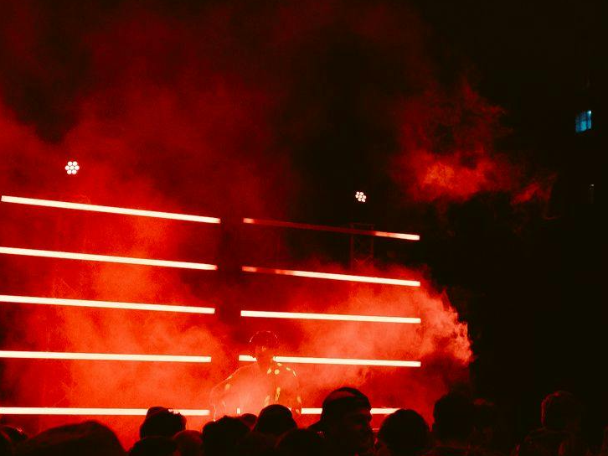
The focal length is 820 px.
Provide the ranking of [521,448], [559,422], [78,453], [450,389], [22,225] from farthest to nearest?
[450,389] > [22,225] > [559,422] > [521,448] > [78,453]

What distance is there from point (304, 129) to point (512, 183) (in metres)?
3.73

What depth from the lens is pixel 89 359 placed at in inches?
422

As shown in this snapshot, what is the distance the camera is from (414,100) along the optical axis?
14181 millimetres

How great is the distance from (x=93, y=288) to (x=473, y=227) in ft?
19.9

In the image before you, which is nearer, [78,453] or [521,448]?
[78,453]

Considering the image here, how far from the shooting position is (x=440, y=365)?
43.1ft

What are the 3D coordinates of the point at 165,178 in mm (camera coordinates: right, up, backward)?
(-2096, 802, -13185)

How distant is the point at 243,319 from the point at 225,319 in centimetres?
24

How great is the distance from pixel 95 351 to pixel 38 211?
6.26 feet

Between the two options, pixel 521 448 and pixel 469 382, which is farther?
pixel 469 382

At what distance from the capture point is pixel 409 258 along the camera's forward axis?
1373 cm

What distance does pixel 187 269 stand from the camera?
1248 cm

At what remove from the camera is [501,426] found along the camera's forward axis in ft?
30.7

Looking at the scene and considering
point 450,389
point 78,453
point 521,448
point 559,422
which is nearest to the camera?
point 78,453

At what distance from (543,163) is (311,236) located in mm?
4130

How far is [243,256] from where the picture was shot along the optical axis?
12163 mm

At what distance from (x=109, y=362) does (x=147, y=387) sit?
60 cm

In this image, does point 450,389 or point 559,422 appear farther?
point 450,389

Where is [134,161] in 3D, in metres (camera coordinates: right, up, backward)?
(-2.50, 1.03, -12.85)

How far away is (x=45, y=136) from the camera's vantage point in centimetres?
1224

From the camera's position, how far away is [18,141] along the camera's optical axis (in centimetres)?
1204

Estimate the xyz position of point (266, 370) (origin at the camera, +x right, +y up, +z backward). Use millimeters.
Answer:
(-434, -1806, -11009)
